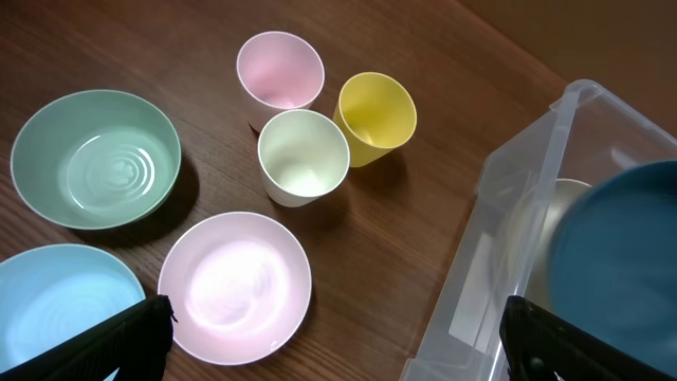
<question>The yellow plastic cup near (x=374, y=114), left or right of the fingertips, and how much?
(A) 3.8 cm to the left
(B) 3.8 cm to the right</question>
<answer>(B) 3.8 cm to the right</answer>
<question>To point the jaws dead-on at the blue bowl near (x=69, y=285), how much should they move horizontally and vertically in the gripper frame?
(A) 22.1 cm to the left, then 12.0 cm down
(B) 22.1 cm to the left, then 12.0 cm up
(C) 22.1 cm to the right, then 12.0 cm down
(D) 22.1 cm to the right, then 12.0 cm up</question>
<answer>(A) 22.1 cm to the left, then 12.0 cm down</answer>
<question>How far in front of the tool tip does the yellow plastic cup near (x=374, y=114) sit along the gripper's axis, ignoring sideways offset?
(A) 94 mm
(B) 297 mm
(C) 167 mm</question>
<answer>(B) 297 mm</answer>
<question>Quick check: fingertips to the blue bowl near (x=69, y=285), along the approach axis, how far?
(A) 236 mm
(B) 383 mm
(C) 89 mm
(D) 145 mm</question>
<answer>(D) 145 mm</answer>
